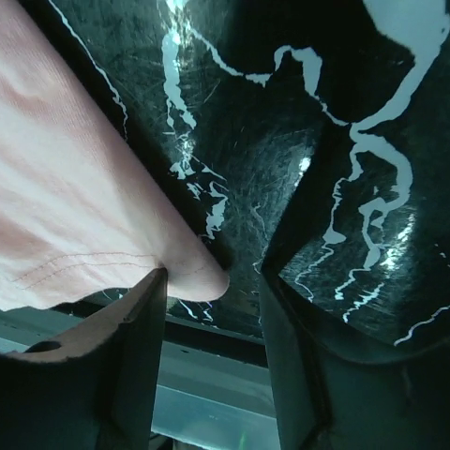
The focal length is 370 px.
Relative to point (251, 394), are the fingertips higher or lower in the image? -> higher
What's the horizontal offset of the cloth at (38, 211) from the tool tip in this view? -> 0.067 m to the left
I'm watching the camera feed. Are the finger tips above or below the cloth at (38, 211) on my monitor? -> below
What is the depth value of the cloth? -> 0.141 m
